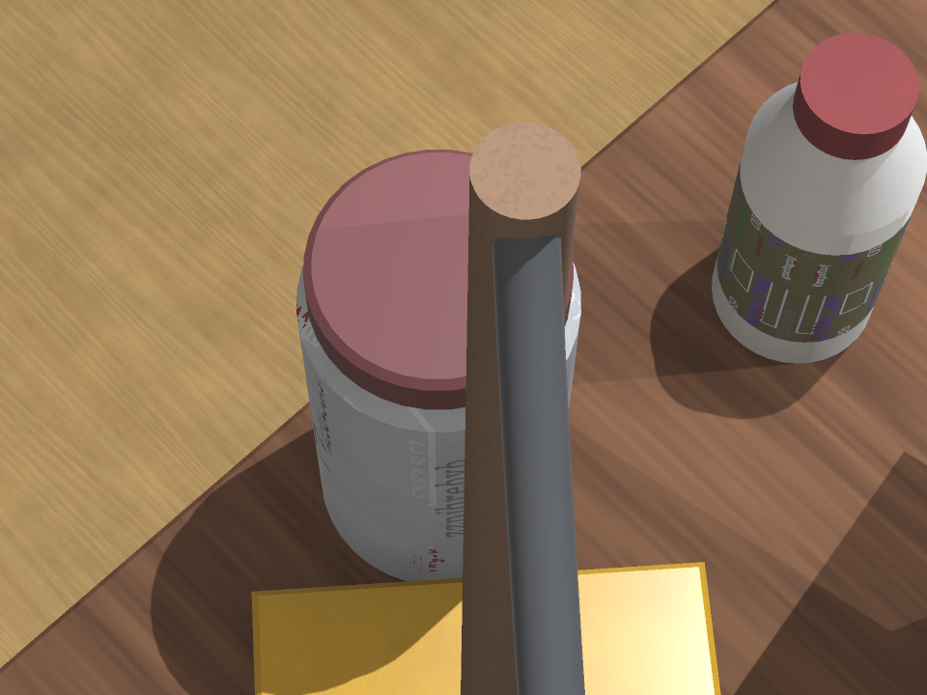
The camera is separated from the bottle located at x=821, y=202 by 57 centimeters.
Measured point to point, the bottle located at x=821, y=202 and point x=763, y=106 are 4 centimeters apart.
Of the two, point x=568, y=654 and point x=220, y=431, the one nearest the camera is point x=568, y=654.
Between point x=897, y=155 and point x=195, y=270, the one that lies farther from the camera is point x=195, y=270.
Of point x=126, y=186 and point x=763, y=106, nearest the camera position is point x=763, y=106.
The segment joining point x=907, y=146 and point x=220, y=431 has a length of 91 centimeters.
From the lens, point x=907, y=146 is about 57 centimeters away.
